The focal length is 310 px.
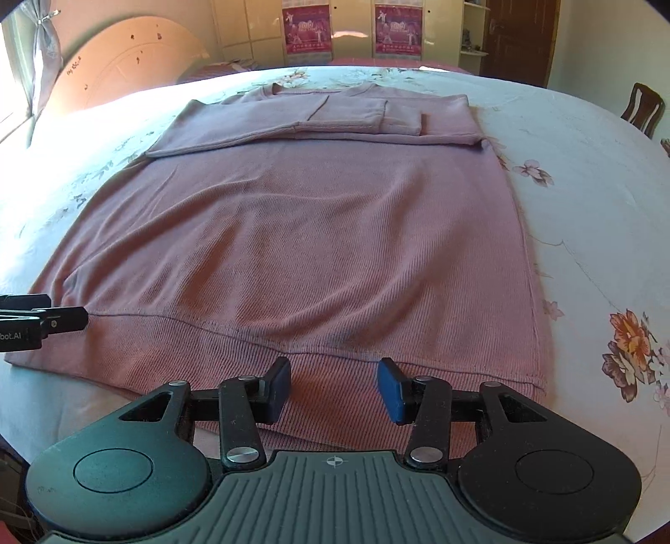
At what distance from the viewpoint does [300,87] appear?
0.514 meters

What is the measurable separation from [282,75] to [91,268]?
604 millimetres

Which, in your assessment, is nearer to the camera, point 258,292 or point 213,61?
point 258,292

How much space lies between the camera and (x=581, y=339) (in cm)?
17.4

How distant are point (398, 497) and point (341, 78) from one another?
2.244ft

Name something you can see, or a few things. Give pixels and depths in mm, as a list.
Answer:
- hem (335, 401): 159 mm
- round board (125, 67): 1033 mm

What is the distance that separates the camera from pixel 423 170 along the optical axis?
294 mm

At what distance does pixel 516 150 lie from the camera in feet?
1.104

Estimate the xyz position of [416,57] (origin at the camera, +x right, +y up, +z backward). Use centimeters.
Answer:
(67.9, 196.9, -205.2)

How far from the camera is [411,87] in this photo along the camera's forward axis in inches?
19.69

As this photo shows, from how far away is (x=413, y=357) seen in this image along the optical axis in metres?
0.172

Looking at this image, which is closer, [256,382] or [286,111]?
[256,382]

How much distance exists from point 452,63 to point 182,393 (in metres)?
3.001

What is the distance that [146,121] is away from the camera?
51.3 cm

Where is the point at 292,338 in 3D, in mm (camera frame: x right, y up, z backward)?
(-26, -28, -182)

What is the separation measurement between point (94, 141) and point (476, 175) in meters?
0.767

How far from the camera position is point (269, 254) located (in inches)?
8.93

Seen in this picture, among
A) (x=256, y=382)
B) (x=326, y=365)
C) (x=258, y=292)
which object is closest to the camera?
(x=256, y=382)
